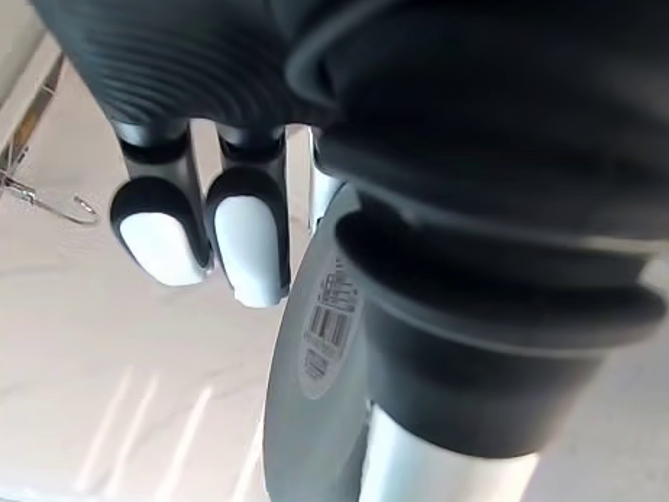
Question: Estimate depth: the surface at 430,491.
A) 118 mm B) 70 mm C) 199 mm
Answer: B) 70 mm

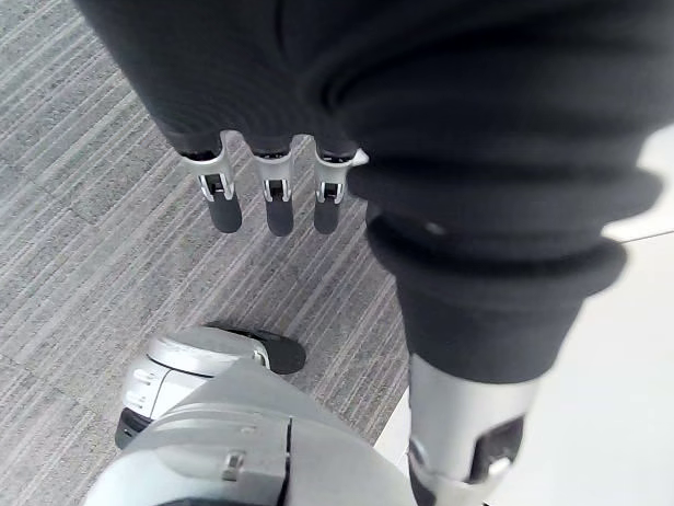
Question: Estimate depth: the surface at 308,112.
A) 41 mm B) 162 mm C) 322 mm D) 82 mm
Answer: D) 82 mm

